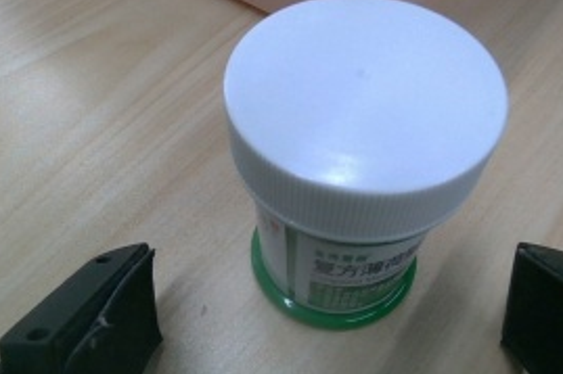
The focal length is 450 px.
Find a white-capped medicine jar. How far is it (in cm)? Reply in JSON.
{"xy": [356, 155], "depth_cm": 5.8}
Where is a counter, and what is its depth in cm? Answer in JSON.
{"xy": [1, 147], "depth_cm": 12.7}
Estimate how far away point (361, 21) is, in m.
0.071
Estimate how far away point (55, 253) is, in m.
0.111
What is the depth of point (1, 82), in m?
0.140
